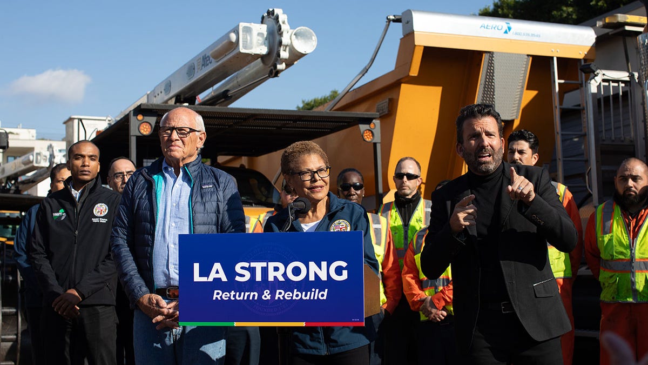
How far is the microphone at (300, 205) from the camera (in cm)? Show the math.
Edge pixels: (287, 207), (310, 207)
Actual size across the line of sight ≈ 11.0 cm
Size in pixels = 310 − 287 = 23 px
Focal length ≈ 700 px
Depth = focal length × actual size ÷ size in pixels = 700 × 11.0 ÷ 23 = 334.8 cm
